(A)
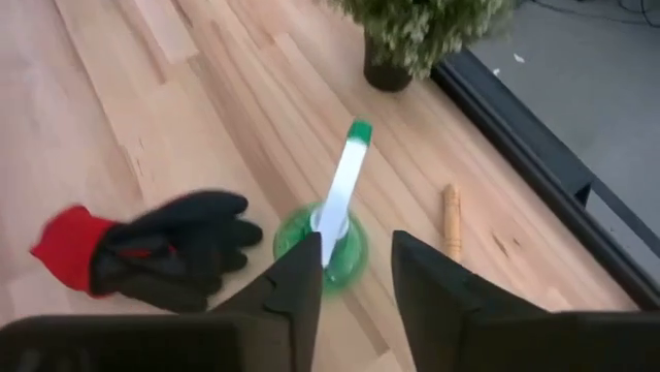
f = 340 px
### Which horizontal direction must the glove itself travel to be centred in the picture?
right

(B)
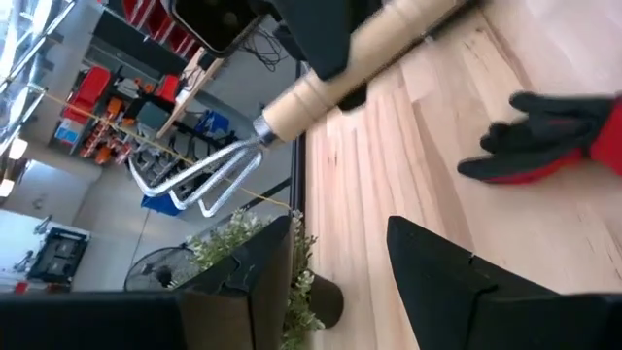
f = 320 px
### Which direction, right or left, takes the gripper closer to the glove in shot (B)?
right

